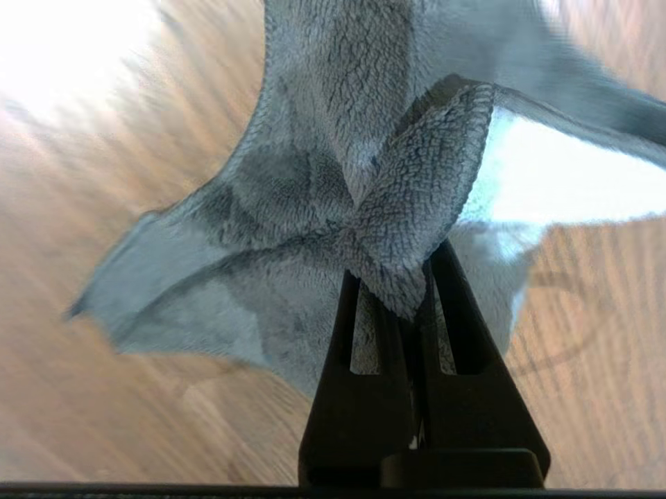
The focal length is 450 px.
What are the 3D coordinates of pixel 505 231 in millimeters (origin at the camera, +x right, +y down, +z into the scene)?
(82, -9, 210)

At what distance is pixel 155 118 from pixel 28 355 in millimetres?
154

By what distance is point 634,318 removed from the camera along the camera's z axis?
0.23 meters

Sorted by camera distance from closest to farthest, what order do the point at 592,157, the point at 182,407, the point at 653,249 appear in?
the point at 592,157 < the point at 653,249 < the point at 182,407

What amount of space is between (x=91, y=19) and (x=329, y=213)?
0.12 m

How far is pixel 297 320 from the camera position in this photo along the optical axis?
0.727 ft

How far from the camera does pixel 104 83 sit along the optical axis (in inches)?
7.26

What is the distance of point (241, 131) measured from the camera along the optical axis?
0.19m

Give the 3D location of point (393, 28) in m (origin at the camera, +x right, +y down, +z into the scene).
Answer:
(0.023, -0.084, 0.167)

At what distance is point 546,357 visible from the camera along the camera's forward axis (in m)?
0.24

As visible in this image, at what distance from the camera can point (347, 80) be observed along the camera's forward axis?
17.1 centimetres

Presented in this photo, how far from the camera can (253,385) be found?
0.25 metres

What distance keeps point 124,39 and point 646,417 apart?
347 millimetres

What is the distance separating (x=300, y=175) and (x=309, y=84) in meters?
0.04

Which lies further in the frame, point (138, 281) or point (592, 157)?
point (138, 281)

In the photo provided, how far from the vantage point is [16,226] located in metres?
0.21

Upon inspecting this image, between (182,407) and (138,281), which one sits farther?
(182,407)

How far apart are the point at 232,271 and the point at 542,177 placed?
152 millimetres

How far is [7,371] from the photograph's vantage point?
251mm

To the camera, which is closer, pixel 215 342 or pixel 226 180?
pixel 226 180

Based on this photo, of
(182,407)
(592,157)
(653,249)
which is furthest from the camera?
(182,407)

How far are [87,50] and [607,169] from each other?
0.741 feet

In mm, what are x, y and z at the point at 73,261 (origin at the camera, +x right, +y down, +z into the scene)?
(-125, 6, 220)
